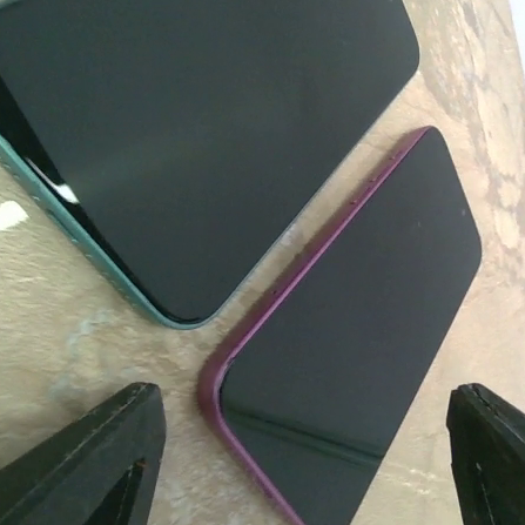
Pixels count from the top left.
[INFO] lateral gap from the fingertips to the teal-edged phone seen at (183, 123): Left 27 millimetres
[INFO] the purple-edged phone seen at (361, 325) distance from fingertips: 55 millimetres
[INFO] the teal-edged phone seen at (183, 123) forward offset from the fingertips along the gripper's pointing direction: 32 millimetres
